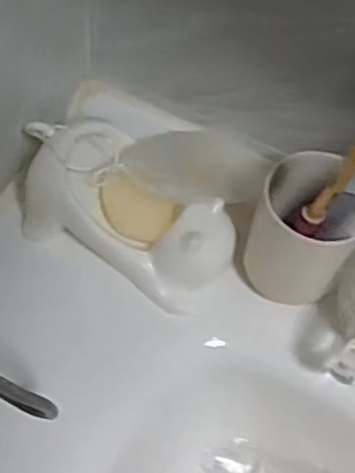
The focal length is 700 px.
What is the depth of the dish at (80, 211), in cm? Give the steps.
Opposite edges: (23, 131), (235, 243)
Actual size ≈ 17.4 cm
Apparent size = √((235 - 23)² + (243 - 131)²) = 240 px
Depth = focal length × actual size / apparent size = 700 × 17.4 / 240 = 50.7 cm
